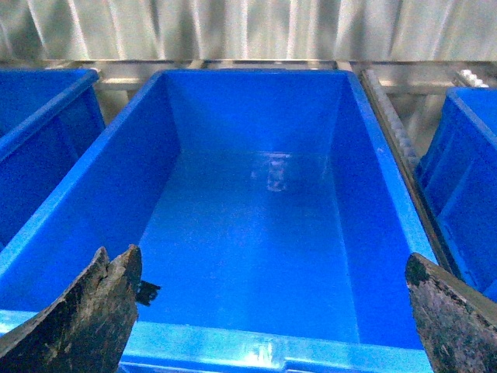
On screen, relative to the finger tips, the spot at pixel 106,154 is higher.
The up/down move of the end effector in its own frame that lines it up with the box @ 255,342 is 0.11 m down.
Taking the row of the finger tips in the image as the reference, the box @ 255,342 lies below it.
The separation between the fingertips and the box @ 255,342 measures 0.12 m.
